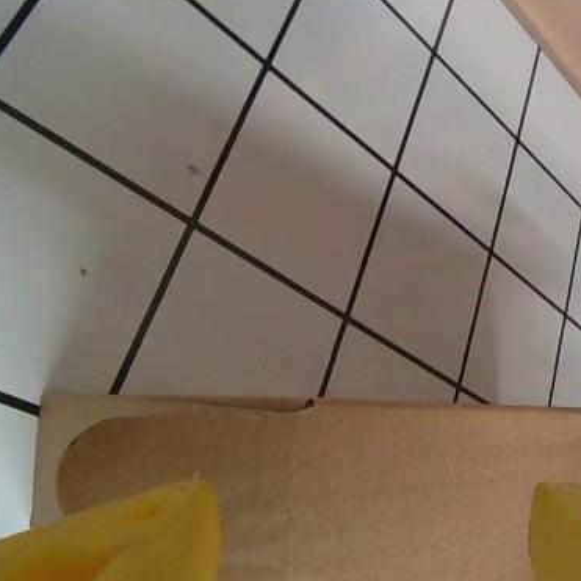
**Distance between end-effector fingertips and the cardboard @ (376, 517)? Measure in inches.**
2.0

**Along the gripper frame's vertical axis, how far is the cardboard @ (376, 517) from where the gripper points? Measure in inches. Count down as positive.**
1.5

